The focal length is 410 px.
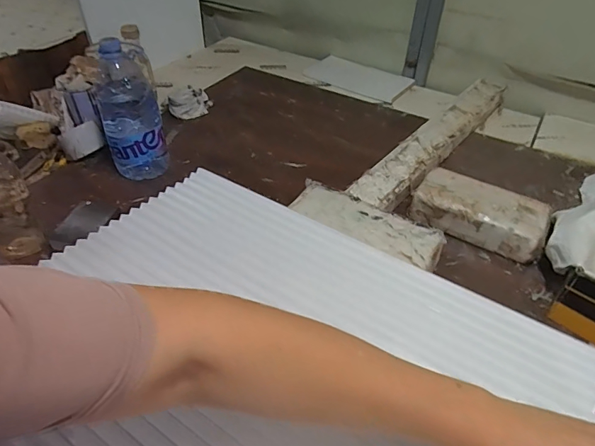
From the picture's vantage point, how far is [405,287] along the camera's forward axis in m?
0.478

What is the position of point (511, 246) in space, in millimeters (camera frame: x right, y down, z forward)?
(343, 37, 657)

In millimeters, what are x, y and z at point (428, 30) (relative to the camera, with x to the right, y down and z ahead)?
(375, -551, 1168)

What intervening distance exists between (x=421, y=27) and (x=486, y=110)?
33.8 cm

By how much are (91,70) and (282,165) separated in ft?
1.908

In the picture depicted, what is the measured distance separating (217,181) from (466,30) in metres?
0.867

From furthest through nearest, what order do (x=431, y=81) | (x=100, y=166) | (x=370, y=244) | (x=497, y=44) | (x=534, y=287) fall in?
(x=431, y=81), (x=497, y=44), (x=100, y=166), (x=534, y=287), (x=370, y=244)

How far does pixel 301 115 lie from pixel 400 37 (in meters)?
0.422

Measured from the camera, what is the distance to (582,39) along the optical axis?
1029 millimetres

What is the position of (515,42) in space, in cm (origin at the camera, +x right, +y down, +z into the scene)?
(57.6, -47.7, 108.2)

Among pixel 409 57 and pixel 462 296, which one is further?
pixel 409 57

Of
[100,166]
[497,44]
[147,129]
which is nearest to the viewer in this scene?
[147,129]

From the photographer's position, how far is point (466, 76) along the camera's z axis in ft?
3.864

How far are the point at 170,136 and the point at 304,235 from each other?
0.605 meters

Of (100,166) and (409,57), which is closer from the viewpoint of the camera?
(100,166)

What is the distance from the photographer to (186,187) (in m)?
0.636

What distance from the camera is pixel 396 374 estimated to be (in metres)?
0.280

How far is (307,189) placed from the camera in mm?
636

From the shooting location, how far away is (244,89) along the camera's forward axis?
1214 mm

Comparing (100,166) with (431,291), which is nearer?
(431,291)

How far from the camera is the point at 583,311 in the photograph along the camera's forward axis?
546 mm

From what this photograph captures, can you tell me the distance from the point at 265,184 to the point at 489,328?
1.701ft

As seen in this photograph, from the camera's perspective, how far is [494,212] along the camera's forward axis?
2.187 feet
